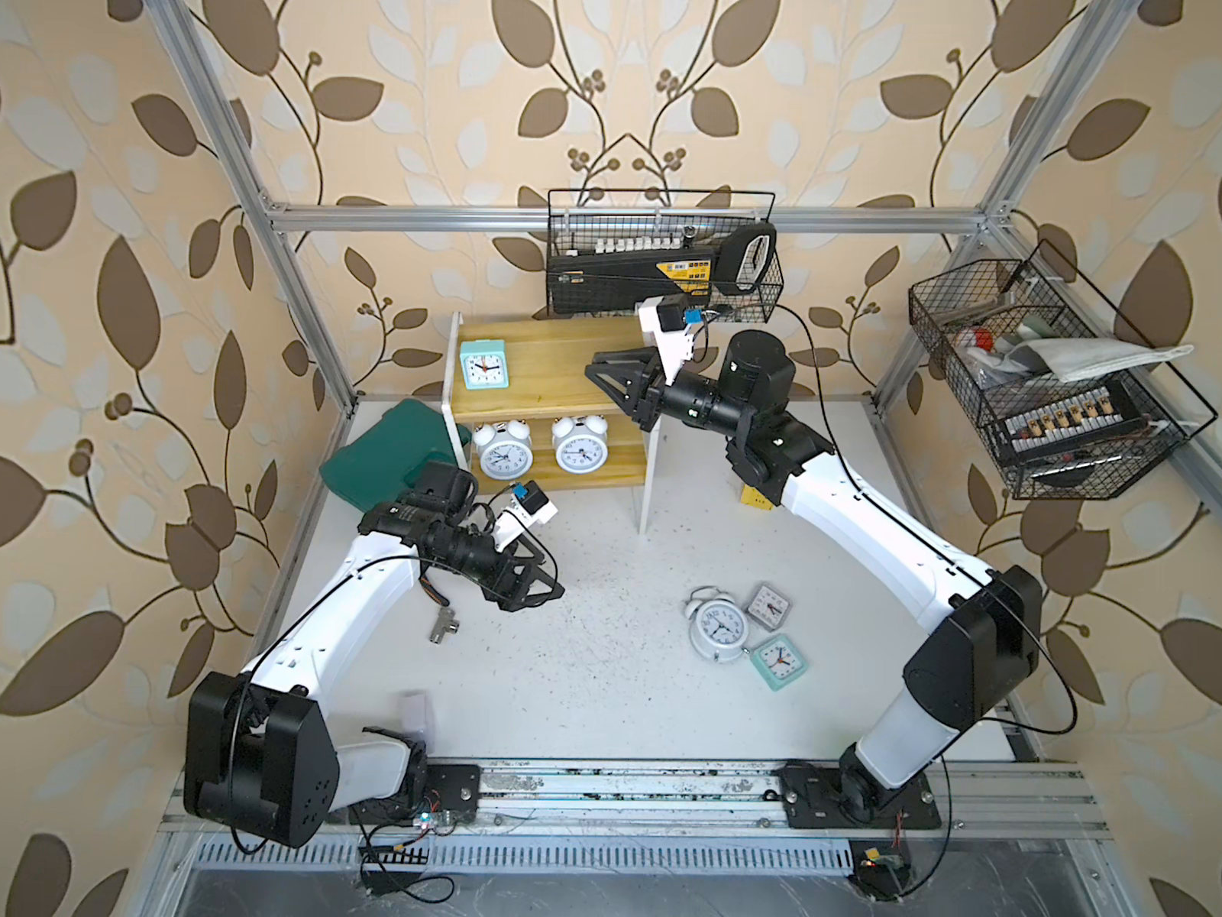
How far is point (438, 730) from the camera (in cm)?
82.0
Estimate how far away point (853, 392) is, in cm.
126.3
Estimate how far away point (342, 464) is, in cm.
105.7
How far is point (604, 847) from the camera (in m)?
0.721
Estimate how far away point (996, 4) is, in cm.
73.1
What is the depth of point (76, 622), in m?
0.612
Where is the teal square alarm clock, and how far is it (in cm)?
(486, 362), 75.8 cm
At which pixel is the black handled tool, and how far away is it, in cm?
(735, 247), 85.6 cm
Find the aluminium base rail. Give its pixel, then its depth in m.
(520, 799), 0.762 m
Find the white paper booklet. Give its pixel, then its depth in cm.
(1065, 360), 65.0 cm
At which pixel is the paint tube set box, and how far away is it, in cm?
(1106, 413), 66.0 cm
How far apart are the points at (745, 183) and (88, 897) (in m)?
1.257
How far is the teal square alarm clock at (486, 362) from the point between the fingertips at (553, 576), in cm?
30.5
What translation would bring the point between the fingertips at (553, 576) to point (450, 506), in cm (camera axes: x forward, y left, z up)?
-11.6, 11.5, 10.7
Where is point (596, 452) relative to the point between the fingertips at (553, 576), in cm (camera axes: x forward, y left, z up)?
10.2, -6.3, 17.1
